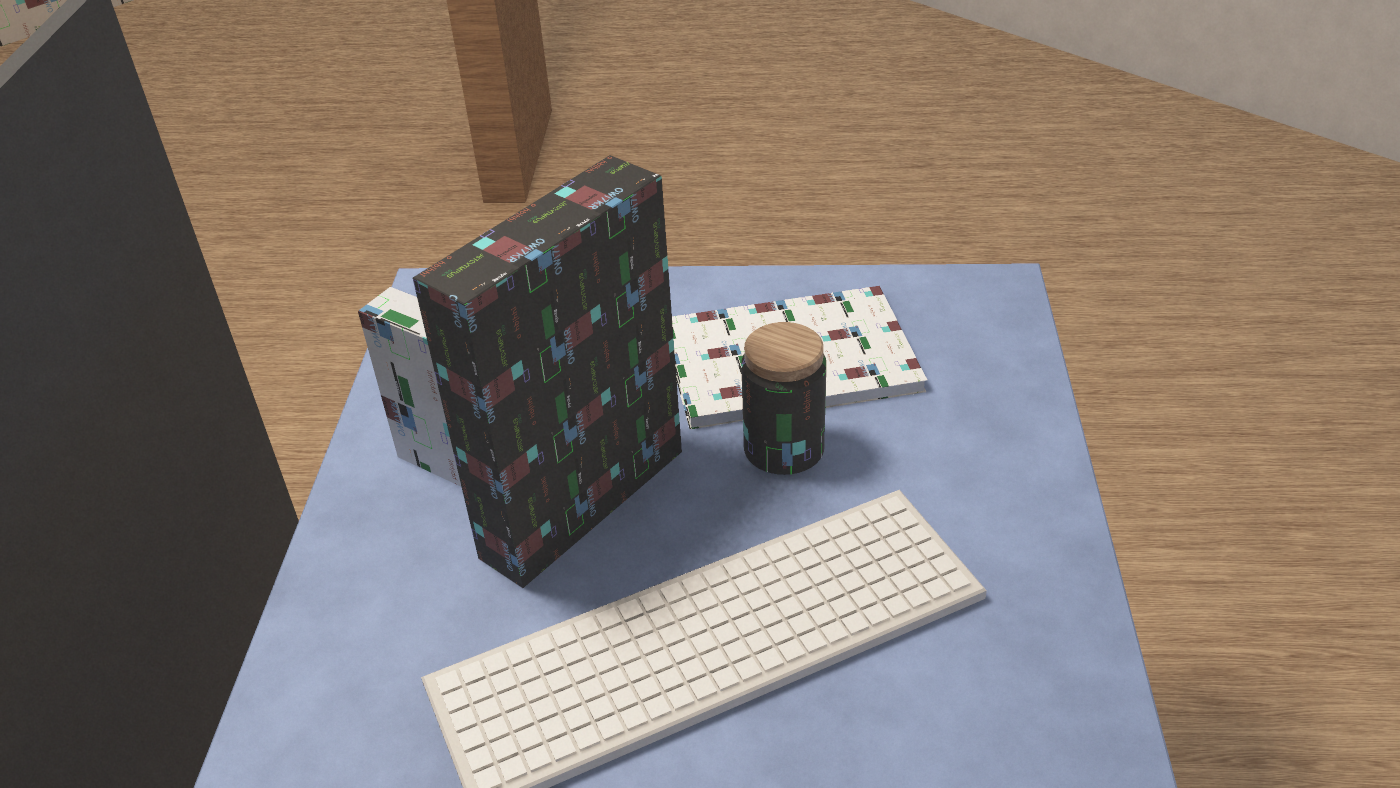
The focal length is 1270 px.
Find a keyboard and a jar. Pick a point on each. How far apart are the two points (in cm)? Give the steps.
Keyboard: at (695, 646), depth ≈ 99.0 cm
Jar: at (784, 398), depth ≈ 108.6 cm
Gap in the image plane ≈ 20.7 cm
Depth gap = 108.6 - 99.0 = 9.6 cm
Distance = √(gap in the image plane² + depth gap²) = √(20.7² + 9.6²) = 22.8 cm
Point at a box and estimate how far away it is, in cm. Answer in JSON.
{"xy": [556, 363], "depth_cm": 97.8}
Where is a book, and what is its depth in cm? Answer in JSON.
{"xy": [844, 328], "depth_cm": 128.7}
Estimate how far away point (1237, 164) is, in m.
3.17
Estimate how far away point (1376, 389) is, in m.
2.51
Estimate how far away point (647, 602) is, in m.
1.02
